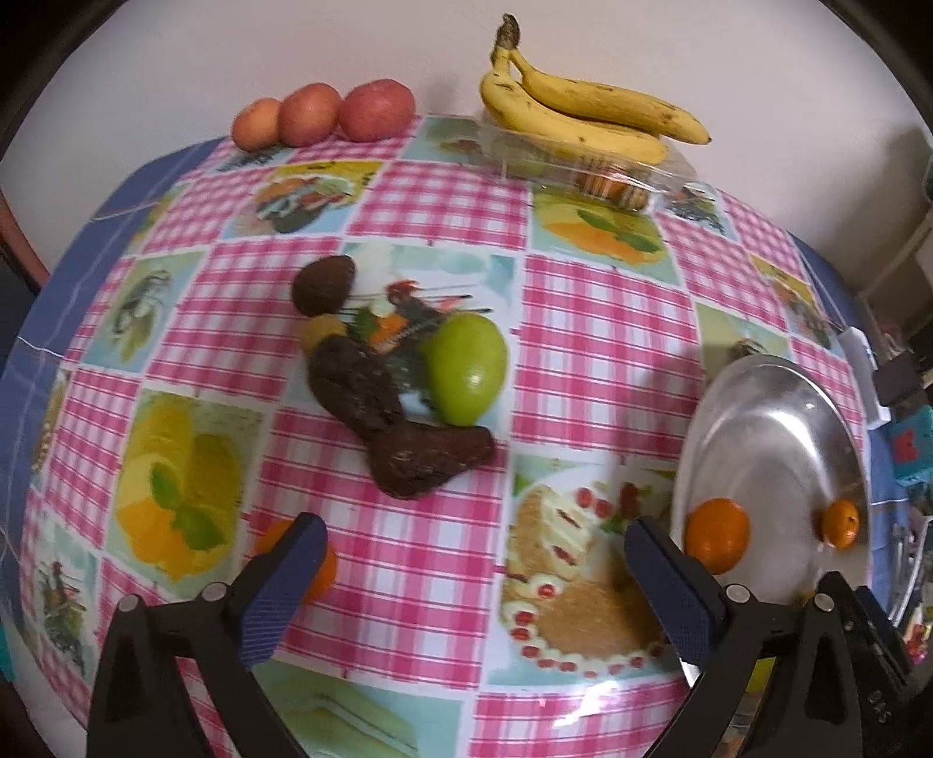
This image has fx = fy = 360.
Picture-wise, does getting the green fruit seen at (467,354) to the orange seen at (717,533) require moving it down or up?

down

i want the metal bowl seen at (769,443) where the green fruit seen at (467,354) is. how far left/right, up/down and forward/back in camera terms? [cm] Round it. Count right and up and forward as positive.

-21, +5, -3

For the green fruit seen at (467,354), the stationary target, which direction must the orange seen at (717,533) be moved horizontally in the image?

left

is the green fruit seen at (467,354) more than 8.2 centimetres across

No

